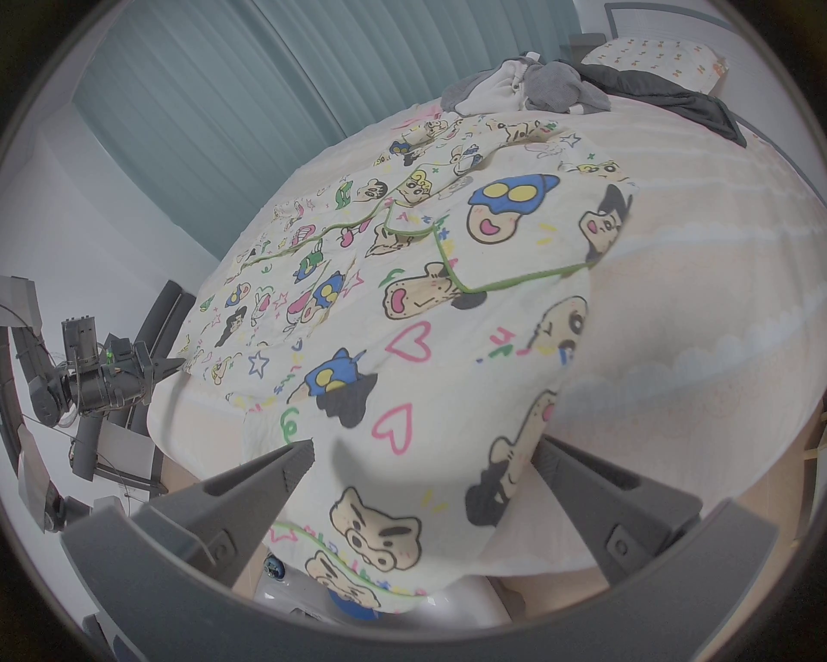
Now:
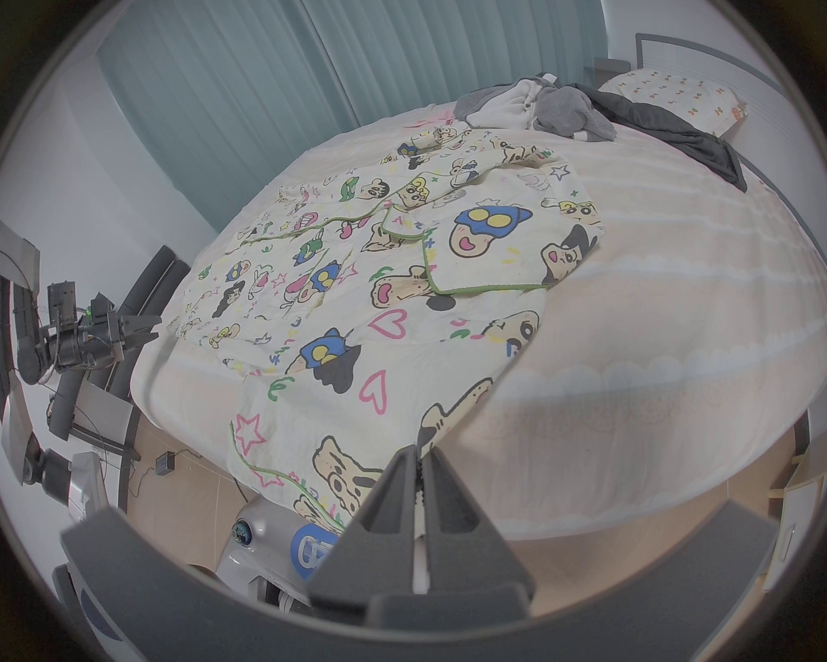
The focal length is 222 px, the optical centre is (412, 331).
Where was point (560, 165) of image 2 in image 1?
[568, 134]
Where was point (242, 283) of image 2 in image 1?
[244, 309]
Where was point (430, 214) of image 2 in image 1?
[438, 206]
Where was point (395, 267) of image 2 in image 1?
[406, 268]
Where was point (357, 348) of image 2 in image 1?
[372, 377]
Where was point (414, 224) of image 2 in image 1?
[421, 219]
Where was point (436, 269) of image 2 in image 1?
[458, 263]
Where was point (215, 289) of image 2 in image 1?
[217, 318]
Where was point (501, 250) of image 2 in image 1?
[532, 228]
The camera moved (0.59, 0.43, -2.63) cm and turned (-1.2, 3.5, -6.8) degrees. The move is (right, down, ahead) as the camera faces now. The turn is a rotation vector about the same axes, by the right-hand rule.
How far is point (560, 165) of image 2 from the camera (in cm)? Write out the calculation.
Same point in image 1: (568, 134)
Lens distortion: too large to triangulate
Estimated depth ≈ 17.3 cm
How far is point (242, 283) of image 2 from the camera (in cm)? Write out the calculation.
Same point in image 1: (244, 309)
Lens distortion: too large to triangulate
Estimated depth ≈ 26.0 cm
